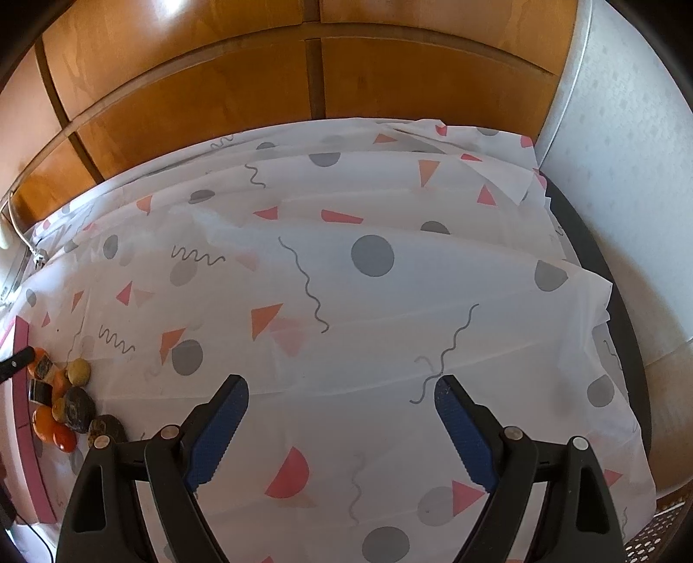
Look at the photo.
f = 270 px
point (303, 170) camera range (inches)	9
more distant: point (451, 195) or point (414, 299)	point (451, 195)
point (244, 98)/point (303, 366) farther from lens	point (244, 98)
depth of point (329, 397) (inches)	7
point (257, 400) distance to camera (inches)	7
